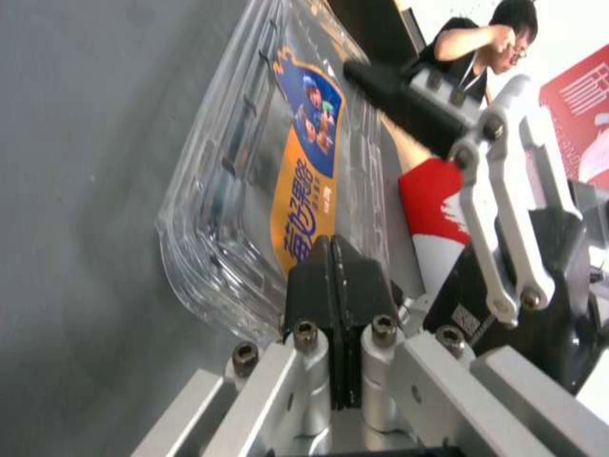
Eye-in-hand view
**depth of the spot at pixel [59, 242]
In centimeters, please.**
Roughly 8.9 centimetres from the viewpoint.

**depth of the spot at pixel [391, 212]
In centimeters, please.**
Roughly 35.0 centimetres from the viewpoint.

**depth of the spot at pixel [322, 289]
In centimeters, please.**
Roughly 10.8 centimetres from the viewpoint.

